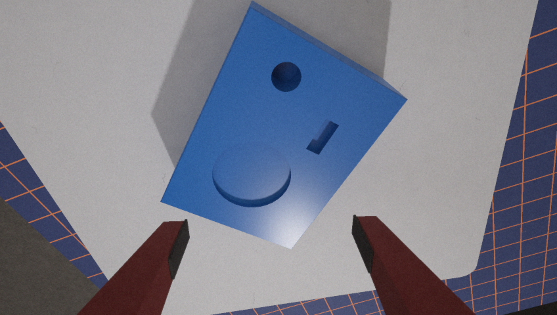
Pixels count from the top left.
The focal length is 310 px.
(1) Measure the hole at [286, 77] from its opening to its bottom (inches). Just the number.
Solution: 0.8
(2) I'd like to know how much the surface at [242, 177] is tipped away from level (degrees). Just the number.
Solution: 0
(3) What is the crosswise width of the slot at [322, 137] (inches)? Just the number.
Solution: 0.3
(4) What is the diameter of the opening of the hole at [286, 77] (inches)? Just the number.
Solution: 0.6
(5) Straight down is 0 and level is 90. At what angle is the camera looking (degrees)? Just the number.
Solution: 30
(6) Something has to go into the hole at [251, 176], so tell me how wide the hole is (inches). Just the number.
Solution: 1.8
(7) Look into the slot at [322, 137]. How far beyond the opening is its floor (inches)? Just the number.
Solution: 0.2
